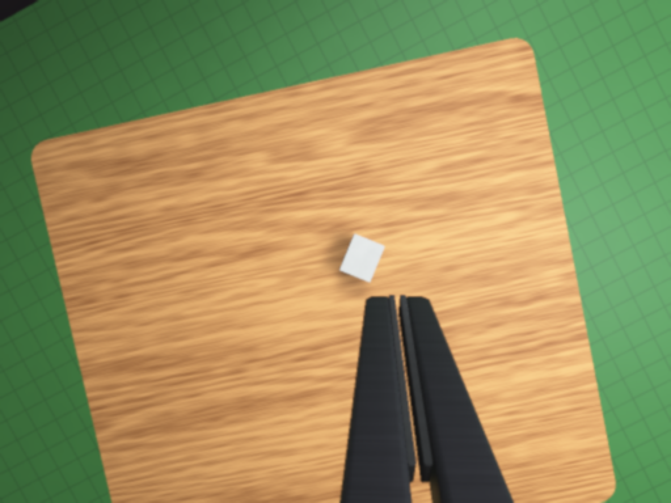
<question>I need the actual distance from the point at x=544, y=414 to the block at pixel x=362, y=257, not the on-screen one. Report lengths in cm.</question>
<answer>22.3</answer>
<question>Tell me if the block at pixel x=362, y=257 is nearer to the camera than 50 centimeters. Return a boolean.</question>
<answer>True</answer>
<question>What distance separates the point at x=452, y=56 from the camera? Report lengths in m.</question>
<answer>0.381</answer>
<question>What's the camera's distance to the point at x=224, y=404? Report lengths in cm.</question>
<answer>39.6</answer>
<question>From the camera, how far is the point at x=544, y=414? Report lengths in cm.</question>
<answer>39.3</answer>
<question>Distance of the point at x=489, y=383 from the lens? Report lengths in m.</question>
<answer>0.393</answer>
